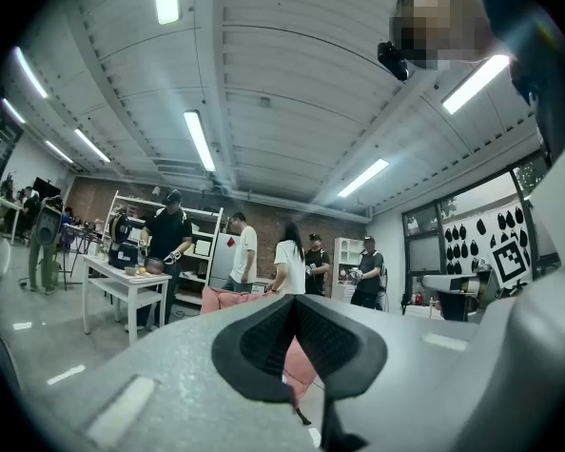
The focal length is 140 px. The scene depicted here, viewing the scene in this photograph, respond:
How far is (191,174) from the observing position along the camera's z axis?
2726 millimetres

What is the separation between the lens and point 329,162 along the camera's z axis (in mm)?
2316

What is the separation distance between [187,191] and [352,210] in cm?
445.8

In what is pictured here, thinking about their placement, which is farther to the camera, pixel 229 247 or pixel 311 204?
pixel 311 204

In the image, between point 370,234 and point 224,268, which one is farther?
point 370,234

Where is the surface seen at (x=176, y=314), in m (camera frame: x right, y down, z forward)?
(-1.722, 1.428, 1.839)

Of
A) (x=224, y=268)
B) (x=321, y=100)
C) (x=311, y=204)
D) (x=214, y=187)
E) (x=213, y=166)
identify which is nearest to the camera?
(x=321, y=100)

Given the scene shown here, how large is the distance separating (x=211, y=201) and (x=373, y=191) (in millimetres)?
3877

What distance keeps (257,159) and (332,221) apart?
2519mm

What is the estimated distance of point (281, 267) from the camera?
1.179 metres

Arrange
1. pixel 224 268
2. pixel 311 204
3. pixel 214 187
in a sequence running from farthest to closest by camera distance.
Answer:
pixel 311 204 → pixel 214 187 → pixel 224 268

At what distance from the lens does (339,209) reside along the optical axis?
12.038ft

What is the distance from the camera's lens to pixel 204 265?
2.632 meters

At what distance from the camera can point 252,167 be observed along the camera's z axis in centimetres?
280.0

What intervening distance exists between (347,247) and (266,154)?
283.4 centimetres

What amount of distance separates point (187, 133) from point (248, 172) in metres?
1.410

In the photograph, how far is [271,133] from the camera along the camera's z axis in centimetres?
190.6

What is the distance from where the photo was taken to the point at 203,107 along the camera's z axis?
1468mm

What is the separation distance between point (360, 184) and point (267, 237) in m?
2.299

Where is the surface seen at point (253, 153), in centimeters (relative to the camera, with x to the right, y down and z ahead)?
(-52.9, -128.8, 238.5)

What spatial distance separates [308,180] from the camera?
9.710ft

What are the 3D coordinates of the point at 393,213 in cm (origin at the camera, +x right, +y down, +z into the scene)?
(282.5, -30.5, 308.5)
